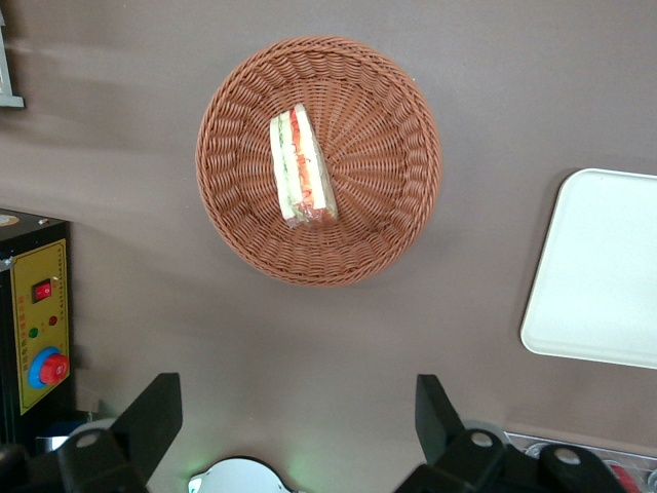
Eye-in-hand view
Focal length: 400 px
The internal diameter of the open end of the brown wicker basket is 27.3 cm.
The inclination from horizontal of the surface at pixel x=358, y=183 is 4 degrees.
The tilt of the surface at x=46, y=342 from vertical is 2 degrees.
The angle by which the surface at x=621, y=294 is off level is 0 degrees.
